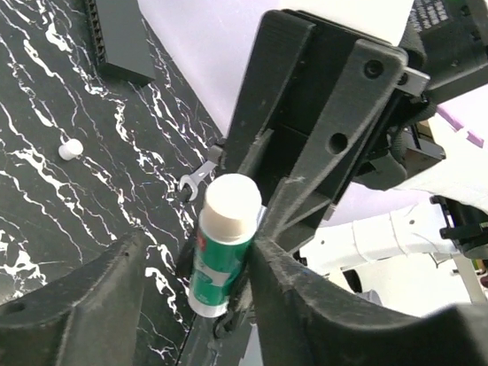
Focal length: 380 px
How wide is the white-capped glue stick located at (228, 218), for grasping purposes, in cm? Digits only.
1.8

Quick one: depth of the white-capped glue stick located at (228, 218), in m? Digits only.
0.120

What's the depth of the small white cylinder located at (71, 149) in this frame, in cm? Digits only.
45.5

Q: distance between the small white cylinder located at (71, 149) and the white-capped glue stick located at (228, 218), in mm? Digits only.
377

